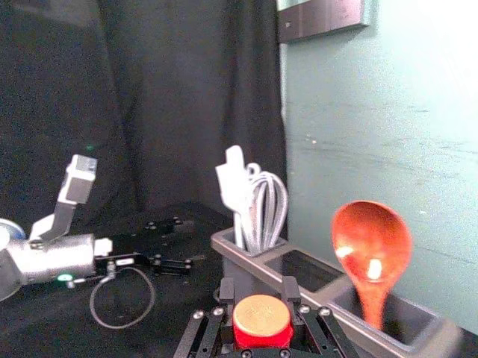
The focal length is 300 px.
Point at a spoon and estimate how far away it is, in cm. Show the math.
Location: (370, 236)
Endpoints: (347, 274), (412, 245)
Size in pixels = sqrt((412 - 347)^2 + (274 - 245)^2) = 71 px
Physical size: about 5.6 cm
Distance = focal length * physical size / size in pixels = 300 * 5.6 / 71 = 23.7 cm
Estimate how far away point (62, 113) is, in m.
0.704
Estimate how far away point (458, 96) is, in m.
0.594
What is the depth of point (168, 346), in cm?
38.7
